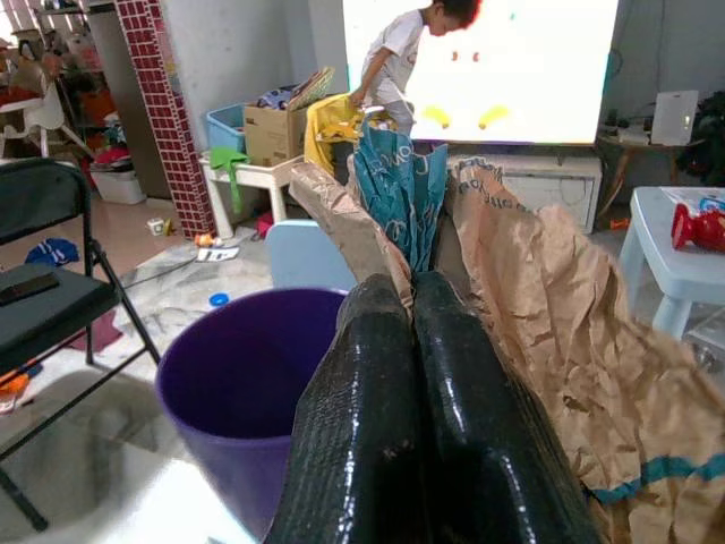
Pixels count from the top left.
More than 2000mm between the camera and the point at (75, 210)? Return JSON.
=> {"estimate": false}
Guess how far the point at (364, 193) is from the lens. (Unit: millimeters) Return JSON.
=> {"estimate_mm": 122}
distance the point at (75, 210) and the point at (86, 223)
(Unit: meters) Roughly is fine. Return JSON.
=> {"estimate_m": 0.05}
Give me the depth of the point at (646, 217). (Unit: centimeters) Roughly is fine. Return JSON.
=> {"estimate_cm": 107}
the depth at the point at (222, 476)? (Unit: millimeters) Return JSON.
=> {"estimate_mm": 461}
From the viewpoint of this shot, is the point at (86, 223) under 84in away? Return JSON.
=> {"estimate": true}
